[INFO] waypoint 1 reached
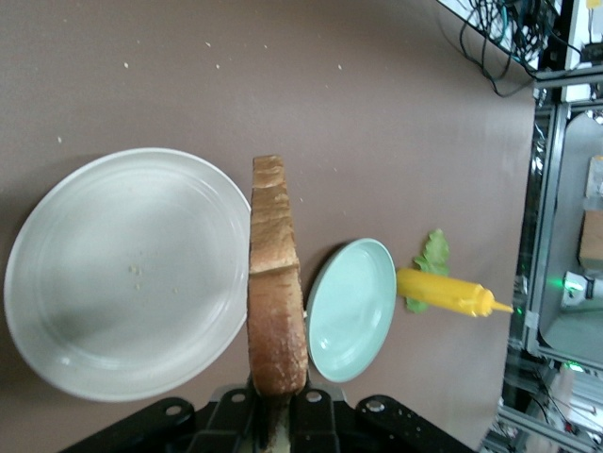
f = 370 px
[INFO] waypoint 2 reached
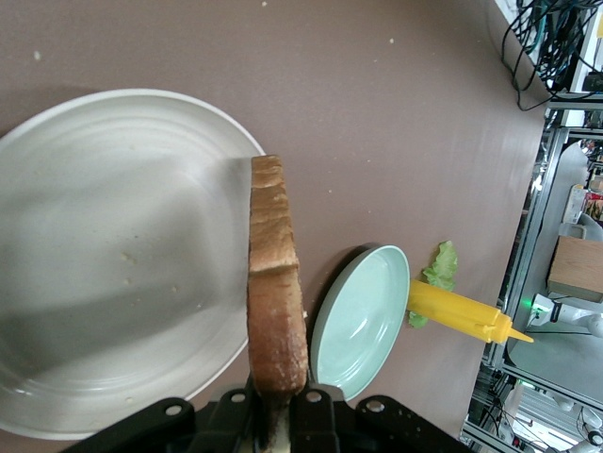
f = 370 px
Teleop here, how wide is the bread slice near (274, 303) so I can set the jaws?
0.7 inches
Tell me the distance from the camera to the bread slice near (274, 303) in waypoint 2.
4.6 inches
